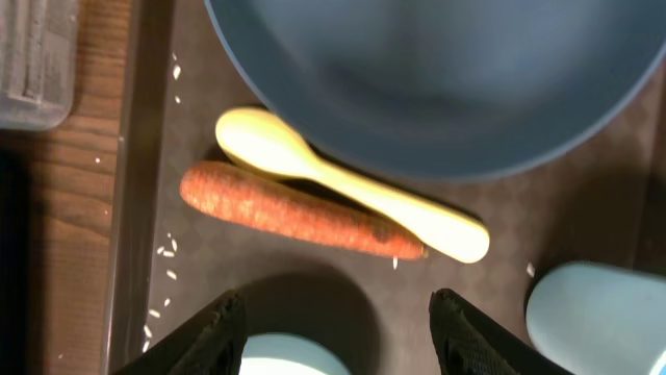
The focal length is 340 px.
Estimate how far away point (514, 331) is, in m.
0.193
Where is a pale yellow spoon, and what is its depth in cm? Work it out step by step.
Position in the image: (257, 139)
Endpoints: (219, 119), (487, 247)
Apparent size = sqrt((487 - 219)^2 + (247 - 119)^2) = 297 px
Physical size: about 16.0 cm
Depth = focal length * physical size / apparent size = 340 * 16.0 / 297 = 18.3 cm
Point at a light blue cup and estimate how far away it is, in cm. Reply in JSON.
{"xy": [597, 303], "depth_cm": 14.6}
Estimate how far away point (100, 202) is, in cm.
18.7
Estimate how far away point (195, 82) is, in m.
0.181
